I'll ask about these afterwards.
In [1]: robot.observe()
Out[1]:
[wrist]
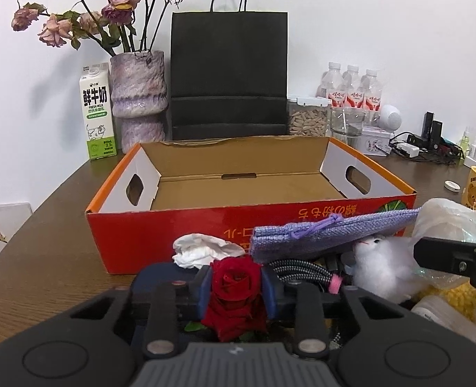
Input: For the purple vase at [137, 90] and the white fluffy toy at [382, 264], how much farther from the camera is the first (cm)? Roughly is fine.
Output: Roughly 34 centimeters.
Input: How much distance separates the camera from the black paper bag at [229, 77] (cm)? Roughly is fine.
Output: Roughly 52 centimeters.
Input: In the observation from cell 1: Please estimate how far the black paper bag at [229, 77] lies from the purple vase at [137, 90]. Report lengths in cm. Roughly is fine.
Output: Roughly 20 centimeters.
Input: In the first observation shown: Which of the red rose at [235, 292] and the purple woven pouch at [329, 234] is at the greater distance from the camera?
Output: The purple woven pouch.
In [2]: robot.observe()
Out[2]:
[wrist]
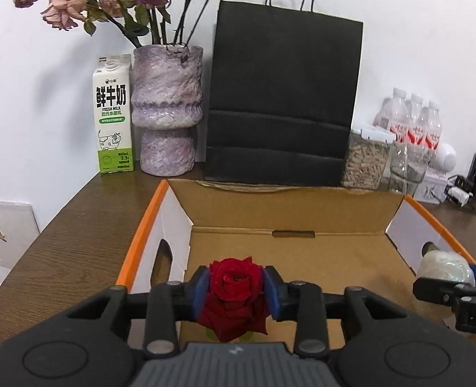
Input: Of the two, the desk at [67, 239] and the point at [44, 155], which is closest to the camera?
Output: The desk at [67, 239].
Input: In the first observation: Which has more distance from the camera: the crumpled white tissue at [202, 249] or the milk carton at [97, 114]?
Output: The milk carton.
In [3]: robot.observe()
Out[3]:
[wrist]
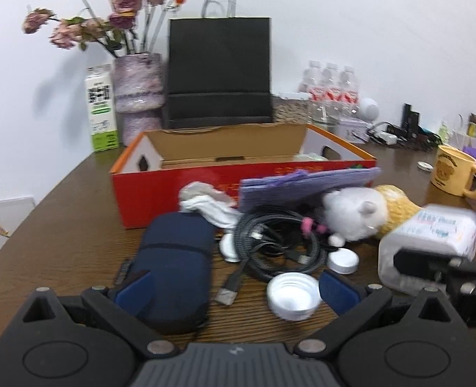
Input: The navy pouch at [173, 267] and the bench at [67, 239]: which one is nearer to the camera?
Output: The navy pouch.
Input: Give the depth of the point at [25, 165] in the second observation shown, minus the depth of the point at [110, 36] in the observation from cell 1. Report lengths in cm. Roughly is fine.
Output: 11 centimeters.
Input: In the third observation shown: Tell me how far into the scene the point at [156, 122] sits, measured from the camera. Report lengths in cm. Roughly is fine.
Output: Roughly 64 centimeters.
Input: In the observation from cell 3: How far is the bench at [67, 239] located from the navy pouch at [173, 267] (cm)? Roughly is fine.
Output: Roughly 18 centimeters.
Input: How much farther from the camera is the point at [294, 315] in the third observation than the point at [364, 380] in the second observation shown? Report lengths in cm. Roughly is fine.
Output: 13 centimeters.
